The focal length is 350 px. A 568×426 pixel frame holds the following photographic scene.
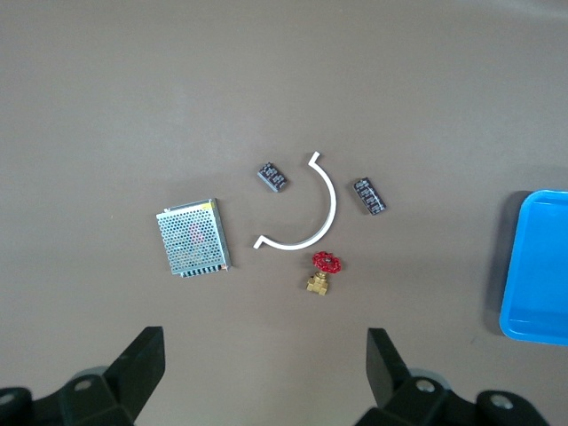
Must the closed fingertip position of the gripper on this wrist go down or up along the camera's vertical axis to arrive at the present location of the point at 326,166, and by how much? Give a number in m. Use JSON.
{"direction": "up", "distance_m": 0.151}

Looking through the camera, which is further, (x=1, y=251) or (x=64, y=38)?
(x=1, y=251)

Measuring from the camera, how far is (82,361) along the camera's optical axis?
677mm

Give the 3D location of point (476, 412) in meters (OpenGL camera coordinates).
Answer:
(0.054, -0.056, -0.097)

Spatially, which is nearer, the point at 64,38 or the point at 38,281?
the point at 64,38

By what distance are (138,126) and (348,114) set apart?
371mm

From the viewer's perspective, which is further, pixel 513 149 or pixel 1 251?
pixel 1 251

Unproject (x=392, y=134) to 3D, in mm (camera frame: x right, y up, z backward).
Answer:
(183, 142, -592)

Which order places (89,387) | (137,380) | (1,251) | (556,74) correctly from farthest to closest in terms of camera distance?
1. (1,251)
2. (556,74)
3. (137,380)
4. (89,387)

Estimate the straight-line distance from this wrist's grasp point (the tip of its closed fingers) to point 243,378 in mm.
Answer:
565

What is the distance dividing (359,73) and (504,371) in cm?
60.5

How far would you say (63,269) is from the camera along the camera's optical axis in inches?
25.76

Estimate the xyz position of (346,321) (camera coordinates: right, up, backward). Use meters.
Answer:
(0.111, -0.195, -0.639)

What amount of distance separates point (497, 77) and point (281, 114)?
0.37 meters

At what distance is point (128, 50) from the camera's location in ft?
1.96

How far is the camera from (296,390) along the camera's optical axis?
26.06 inches

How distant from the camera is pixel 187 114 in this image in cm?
60.5

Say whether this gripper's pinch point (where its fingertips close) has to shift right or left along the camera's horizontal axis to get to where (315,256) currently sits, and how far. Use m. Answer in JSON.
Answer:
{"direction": "right", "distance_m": 0.061}

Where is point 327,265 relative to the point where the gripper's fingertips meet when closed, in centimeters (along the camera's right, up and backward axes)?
(7.9, -2.2, -42.7)

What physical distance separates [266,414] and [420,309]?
36.1 cm

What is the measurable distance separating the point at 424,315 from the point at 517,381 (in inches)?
8.57

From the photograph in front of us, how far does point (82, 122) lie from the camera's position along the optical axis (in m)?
0.62

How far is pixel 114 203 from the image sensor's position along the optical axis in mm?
633

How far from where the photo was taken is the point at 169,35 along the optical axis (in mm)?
590

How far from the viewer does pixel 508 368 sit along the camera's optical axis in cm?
63.4

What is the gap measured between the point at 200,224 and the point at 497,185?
20.46 inches

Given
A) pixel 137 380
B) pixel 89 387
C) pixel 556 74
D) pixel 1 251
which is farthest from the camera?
pixel 1 251
